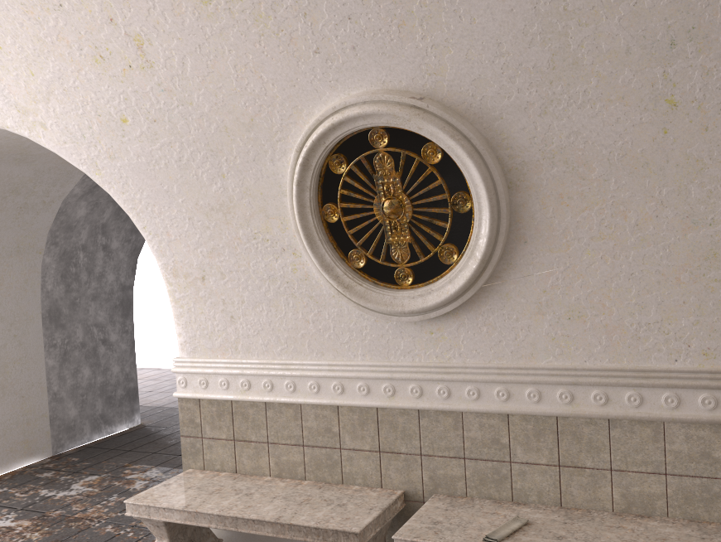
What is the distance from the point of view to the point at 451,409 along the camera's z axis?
13.0 feet

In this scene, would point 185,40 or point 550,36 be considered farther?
point 185,40

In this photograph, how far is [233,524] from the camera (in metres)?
3.90

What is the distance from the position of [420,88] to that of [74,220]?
4.79 metres

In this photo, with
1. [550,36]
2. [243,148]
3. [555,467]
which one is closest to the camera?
[550,36]

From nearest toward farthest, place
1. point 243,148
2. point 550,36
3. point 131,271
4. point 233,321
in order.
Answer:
point 550,36
point 243,148
point 233,321
point 131,271

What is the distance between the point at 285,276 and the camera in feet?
14.1

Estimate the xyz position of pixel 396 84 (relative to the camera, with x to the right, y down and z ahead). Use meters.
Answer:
(0.17, -0.90, 3.56)

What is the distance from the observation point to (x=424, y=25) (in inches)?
131

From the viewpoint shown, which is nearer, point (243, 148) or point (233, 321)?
point (243, 148)

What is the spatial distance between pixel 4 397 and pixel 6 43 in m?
3.73

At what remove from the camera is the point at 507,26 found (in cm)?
322

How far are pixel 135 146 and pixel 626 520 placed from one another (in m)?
3.35

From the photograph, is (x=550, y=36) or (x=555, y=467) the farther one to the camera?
(x=555, y=467)

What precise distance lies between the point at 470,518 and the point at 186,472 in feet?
6.39

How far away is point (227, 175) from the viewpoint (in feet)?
13.8

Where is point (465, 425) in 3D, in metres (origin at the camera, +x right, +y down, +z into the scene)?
(0.56, 0.83, 3.95)

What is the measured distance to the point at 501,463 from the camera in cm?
388

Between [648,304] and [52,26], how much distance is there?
3412 mm

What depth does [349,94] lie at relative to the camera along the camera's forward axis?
12.1ft

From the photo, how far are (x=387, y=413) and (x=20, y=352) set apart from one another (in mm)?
4305

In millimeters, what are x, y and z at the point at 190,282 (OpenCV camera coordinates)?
(-1068, 70, 4607)

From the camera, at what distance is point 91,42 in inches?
156
